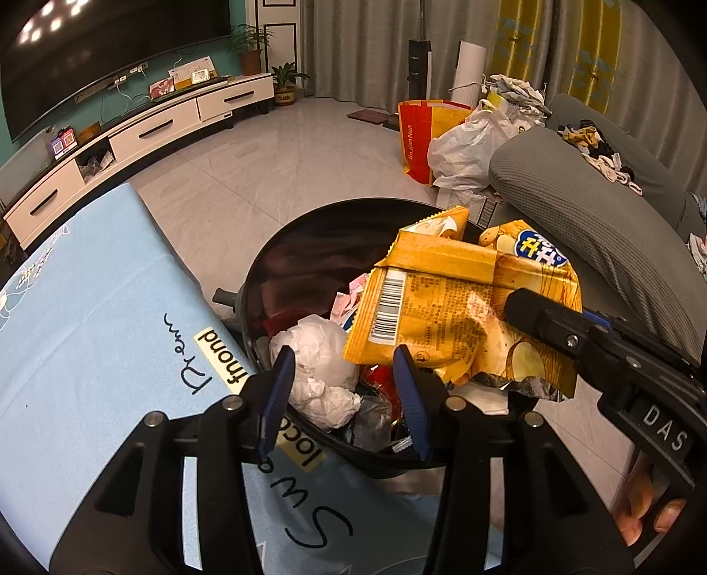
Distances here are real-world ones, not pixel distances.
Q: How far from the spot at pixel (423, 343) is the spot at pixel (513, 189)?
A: 19.5 inches
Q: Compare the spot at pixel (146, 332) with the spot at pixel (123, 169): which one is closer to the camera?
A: the spot at pixel (146, 332)
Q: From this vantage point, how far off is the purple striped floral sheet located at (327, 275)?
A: I can't spot any purple striped floral sheet.
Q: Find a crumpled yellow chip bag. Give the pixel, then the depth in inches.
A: (445, 305), 4.9 inches
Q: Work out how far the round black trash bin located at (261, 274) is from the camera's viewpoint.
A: 7.2 inches
